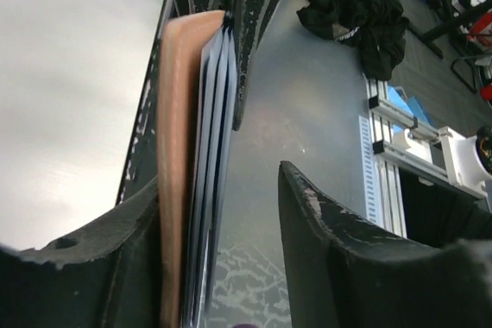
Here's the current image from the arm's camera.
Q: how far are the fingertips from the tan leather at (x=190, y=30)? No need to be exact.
8 cm
